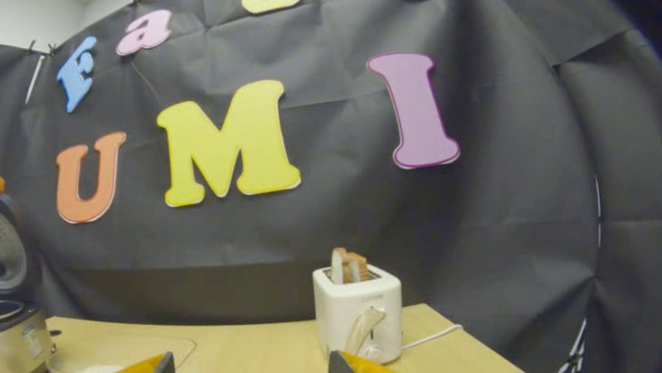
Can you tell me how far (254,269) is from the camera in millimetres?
659

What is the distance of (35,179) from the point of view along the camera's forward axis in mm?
750

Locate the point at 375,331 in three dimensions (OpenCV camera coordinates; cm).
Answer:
(7.7, 23.2, 41.0)

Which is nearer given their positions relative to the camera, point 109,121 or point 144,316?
point 144,316

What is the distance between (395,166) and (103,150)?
820 mm

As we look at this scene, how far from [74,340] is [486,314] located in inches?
39.48

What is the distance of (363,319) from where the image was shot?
0.302 meters

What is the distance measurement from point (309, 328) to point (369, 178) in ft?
1.277

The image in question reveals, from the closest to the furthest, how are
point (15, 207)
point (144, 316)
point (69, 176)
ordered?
point (15, 207) < point (144, 316) < point (69, 176)

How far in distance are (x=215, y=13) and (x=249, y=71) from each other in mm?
330

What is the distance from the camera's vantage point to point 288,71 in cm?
72.5

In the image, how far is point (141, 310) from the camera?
658 millimetres

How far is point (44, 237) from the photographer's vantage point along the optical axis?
695 mm

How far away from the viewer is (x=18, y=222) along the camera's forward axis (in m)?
0.324

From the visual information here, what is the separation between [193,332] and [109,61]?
1073mm

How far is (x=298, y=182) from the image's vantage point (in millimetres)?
673

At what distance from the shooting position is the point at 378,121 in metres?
0.665

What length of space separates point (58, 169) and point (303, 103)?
2.792 ft

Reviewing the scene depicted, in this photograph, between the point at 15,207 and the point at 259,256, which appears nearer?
the point at 15,207

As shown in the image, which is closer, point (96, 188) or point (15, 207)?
point (15, 207)

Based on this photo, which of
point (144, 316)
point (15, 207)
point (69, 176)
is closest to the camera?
point (15, 207)

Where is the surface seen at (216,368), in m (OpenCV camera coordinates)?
(-0.179, 0.347, 0.411)

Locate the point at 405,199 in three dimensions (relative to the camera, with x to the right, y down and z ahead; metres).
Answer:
(0.161, 0.025, 0.659)
